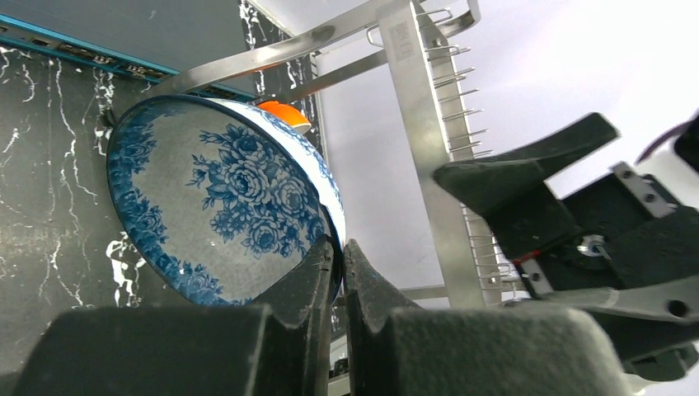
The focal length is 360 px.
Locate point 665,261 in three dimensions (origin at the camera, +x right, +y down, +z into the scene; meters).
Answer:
(0.175, 0.032, 0.191)

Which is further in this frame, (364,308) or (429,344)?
(364,308)

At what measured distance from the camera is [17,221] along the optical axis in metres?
0.328

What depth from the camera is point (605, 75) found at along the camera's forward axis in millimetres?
720

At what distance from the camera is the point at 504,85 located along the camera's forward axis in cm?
80.2

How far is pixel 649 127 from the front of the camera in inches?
26.85

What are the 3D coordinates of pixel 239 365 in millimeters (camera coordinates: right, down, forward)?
(-9, 14, 31)

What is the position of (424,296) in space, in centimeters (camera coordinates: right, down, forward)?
(13.6, 16.0, 59.9)

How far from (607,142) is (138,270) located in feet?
1.555

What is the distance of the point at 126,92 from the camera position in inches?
17.80

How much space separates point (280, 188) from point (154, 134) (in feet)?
0.195

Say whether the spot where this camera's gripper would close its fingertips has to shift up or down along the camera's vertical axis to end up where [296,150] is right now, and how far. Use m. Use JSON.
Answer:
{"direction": "up", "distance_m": 0.036}

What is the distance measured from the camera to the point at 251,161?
0.522ft

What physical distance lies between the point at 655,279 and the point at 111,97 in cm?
54.1

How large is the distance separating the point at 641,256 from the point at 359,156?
2.518 feet

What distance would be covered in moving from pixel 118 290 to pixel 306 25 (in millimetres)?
763

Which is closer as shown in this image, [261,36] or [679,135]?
[679,135]

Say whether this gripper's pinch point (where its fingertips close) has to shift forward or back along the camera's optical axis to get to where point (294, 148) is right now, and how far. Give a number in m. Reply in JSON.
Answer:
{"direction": "back", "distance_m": 0.023}

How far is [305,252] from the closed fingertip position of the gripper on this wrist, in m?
0.036

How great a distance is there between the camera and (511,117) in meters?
0.791

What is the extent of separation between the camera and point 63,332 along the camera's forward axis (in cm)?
3.3

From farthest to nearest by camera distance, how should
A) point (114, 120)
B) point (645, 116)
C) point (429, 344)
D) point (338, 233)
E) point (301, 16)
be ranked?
point (301, 16) > point (645, 116) > point (114, 120) > point (338, 233) > point (429, 344)

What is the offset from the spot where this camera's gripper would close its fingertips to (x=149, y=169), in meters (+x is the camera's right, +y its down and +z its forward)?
(-0.089, -0.033, 0.018)

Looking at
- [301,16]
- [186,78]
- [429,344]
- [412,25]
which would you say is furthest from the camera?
[301,16]

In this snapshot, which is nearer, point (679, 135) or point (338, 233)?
point (338, 233)

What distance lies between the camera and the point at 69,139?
14.99 inches

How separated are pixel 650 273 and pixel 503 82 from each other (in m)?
0.712
